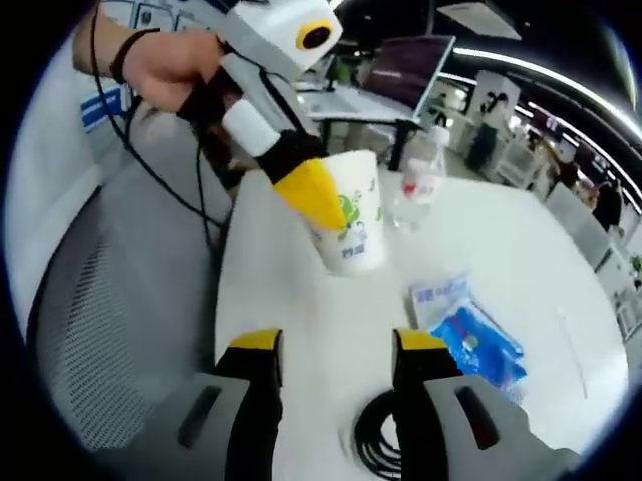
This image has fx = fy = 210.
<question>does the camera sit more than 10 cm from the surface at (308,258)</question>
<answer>yep</answer>
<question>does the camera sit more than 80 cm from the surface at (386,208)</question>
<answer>nope</answer>
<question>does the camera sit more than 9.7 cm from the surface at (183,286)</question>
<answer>yep</answer>
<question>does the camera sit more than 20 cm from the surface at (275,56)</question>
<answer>nope</answer>
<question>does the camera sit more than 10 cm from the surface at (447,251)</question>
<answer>yep</answer>
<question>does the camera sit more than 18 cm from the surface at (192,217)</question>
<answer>yep</answer>
